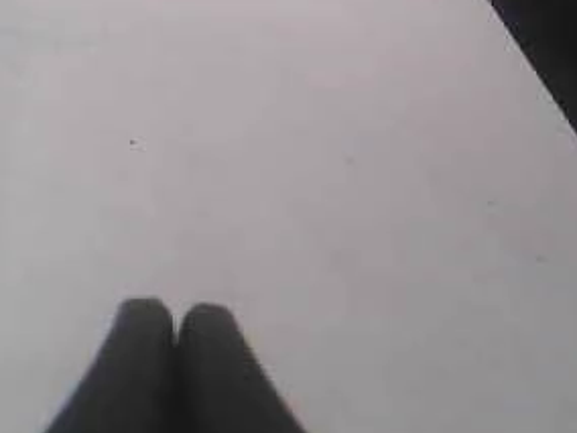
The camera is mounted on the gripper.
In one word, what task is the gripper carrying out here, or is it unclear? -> Unclear
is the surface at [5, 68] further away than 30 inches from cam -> No.
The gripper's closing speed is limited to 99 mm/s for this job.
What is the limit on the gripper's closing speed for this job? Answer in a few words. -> 99 mm/s
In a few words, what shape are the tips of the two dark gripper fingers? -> Blunt and rounded
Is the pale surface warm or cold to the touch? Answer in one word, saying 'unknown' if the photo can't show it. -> Unknown
